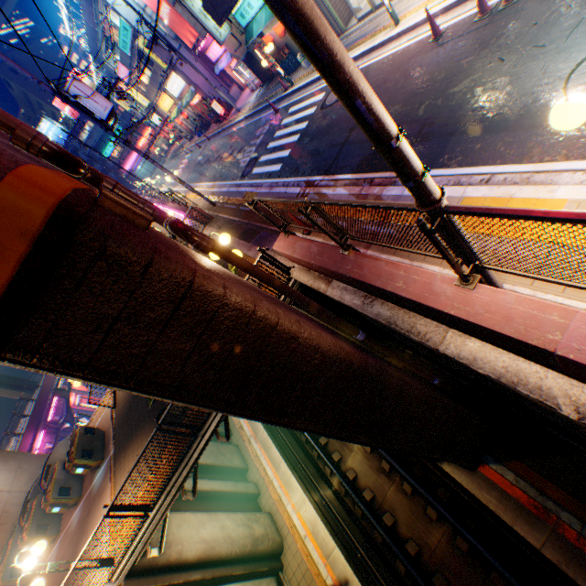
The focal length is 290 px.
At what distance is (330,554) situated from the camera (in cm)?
1016

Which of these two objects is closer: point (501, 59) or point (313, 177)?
point (501, 59)

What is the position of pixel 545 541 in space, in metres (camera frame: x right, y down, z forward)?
(5.94, 5.85, 6.89)

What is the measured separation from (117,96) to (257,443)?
58.5ft

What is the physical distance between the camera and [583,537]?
6.53 m

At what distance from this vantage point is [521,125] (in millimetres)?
5391

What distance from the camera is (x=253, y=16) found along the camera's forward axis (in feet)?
50.1

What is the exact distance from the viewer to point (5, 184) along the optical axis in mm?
2012

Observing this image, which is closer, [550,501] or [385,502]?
[550,501]

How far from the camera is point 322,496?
477 inches

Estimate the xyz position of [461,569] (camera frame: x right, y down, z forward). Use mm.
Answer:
(4941, 8102, 8570)

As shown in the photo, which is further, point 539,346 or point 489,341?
point 489,341

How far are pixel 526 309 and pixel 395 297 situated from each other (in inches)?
65.0

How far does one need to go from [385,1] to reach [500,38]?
5.26 m

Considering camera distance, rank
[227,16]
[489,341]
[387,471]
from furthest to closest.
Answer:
[227,16], [387,471], [489,341]

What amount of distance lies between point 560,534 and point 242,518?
9.95 metres

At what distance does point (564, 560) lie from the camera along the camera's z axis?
6578 millimetres

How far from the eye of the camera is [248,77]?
2225cm

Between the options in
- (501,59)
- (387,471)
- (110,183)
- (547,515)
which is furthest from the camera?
(387,471)

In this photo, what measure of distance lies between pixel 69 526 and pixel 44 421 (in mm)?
20672

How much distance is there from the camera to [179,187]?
3173 centimetres

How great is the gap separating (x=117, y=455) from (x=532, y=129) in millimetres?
15402

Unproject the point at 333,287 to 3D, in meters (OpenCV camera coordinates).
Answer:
(0.90, -0.13, 6.46)
